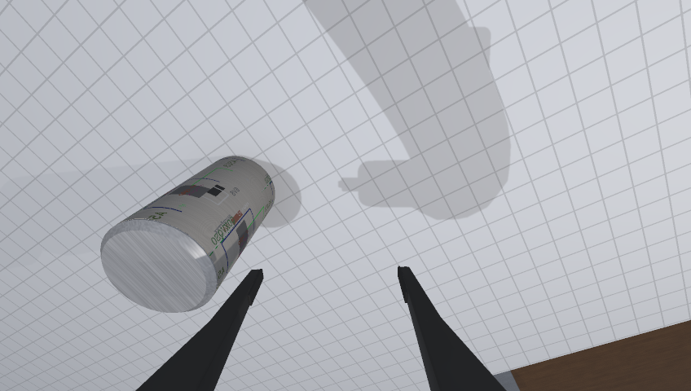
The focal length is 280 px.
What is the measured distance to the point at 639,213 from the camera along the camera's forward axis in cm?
25.0

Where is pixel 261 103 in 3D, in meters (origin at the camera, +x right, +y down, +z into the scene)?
(-0.070, -0.077, 0.229)

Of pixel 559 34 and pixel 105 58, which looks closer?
pixel 559 34

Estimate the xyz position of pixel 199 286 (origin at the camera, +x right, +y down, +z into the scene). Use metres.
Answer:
(-0.082, 0.051, 0.155)

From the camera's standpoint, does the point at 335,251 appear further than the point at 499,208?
Yes

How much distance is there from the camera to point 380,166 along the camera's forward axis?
24.6 cm

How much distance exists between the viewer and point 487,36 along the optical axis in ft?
0.655

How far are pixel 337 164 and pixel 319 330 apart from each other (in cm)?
21.6

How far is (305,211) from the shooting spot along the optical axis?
270mm

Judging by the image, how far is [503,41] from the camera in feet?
0.657

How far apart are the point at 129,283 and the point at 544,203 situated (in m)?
0.322

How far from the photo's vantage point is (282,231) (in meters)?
0.282

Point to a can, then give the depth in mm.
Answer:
(188,236), 146 mm

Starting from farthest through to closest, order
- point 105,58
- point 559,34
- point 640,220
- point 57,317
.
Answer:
point 57,317, point 640,220, point 105,58, point 559,34

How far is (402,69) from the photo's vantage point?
0.212 meters

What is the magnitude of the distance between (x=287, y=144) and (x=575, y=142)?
24.2cm

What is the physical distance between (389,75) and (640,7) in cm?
17.2

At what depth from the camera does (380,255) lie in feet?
0.940
